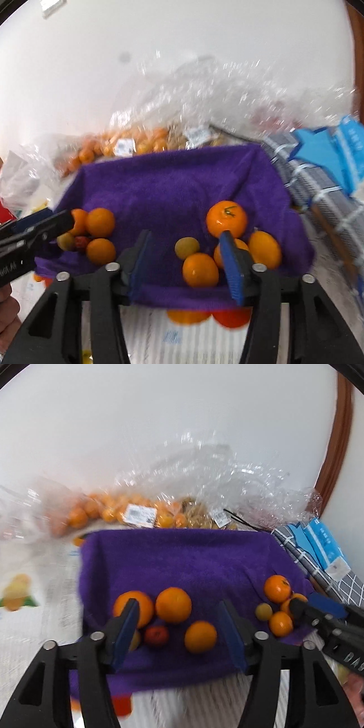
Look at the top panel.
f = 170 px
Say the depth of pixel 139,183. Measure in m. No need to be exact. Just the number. 0.28
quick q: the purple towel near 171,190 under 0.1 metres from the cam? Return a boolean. false
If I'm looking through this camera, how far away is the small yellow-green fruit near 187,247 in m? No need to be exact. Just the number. 0.16
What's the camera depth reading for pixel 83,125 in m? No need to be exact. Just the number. 0.42
